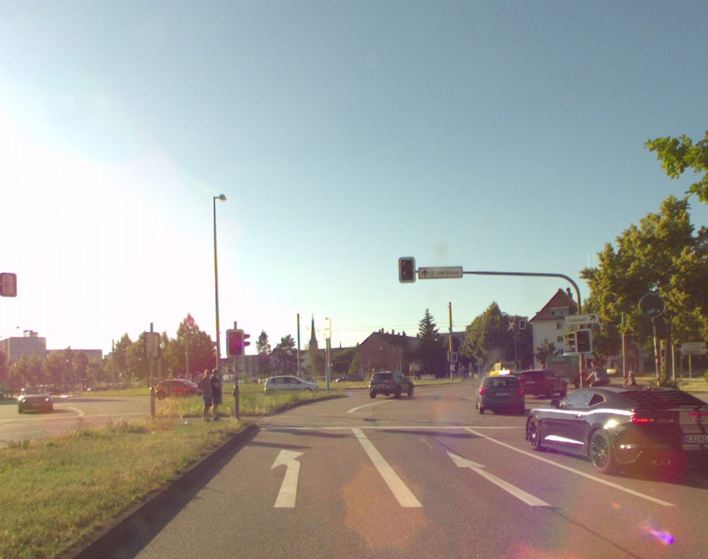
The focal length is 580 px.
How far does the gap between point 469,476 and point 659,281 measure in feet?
99.5

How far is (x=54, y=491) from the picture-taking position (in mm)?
6174

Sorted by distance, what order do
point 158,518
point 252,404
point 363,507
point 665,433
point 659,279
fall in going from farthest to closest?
point 659,279 → point 252,404 → point 665,433 → point 363,507 → point 158,518

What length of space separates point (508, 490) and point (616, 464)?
2.36 m

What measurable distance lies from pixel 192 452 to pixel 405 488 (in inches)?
164

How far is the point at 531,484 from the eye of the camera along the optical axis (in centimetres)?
796

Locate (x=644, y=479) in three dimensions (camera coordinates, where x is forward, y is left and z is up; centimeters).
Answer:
(842, -413, -285)

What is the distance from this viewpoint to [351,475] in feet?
28.3

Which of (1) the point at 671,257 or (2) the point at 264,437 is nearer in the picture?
(2) the point at 264,437

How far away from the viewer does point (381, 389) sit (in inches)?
1331

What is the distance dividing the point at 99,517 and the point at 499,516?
4152mm

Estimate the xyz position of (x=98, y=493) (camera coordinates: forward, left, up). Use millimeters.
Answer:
(6168, 2940, -2409)

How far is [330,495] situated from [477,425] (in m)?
10.7

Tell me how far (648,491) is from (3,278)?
23872 millimetres

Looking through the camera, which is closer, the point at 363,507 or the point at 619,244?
the point at 363,507

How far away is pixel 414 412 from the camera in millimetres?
22436

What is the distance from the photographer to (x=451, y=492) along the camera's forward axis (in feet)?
23.9

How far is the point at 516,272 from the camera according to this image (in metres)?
24.1

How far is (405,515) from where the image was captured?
6.14 meters

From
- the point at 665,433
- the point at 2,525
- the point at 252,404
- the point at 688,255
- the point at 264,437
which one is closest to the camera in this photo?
the point at 2,525

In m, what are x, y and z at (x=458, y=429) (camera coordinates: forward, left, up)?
(15.80, -2.81, -4.06)

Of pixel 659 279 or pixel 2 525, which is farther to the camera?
pixel 659 279

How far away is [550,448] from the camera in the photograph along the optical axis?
1118 centimetres
